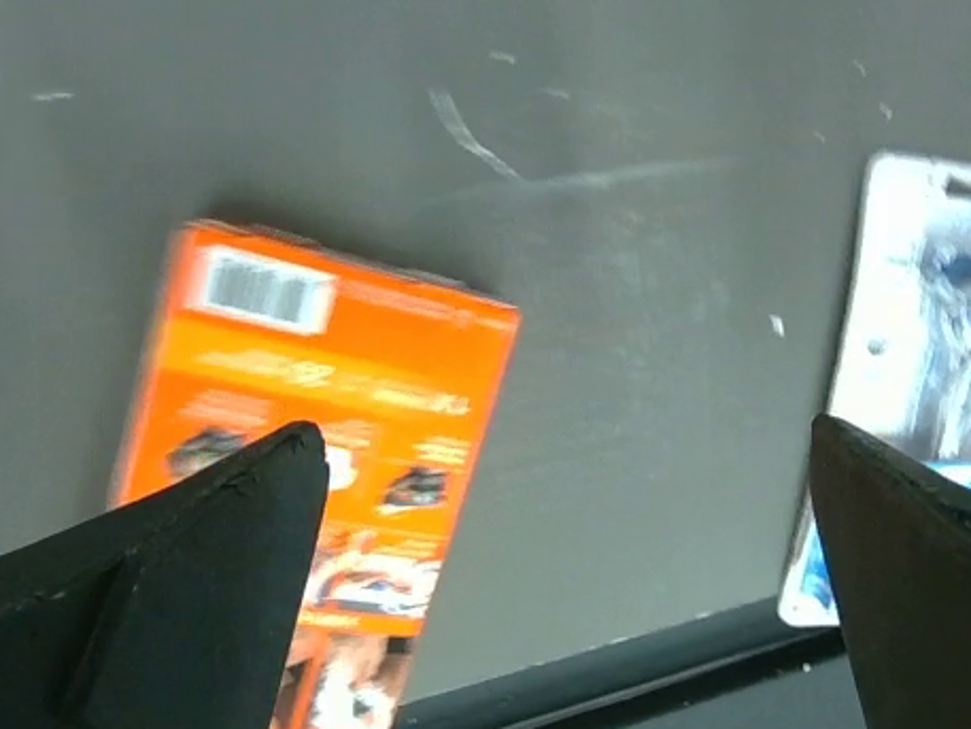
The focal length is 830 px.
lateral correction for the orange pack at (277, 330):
left
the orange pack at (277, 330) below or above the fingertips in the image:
above
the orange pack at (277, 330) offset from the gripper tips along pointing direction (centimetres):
7.1
